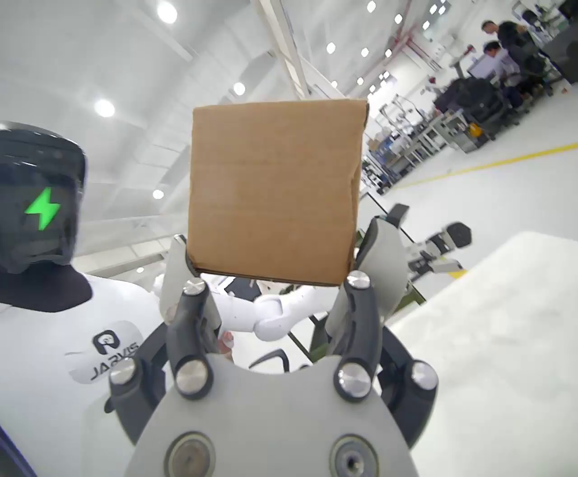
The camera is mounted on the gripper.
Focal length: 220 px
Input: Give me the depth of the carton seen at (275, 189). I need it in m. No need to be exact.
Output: 0.1
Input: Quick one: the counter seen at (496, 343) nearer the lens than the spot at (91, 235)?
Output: Yes.
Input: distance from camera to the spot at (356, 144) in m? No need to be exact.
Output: 0.1
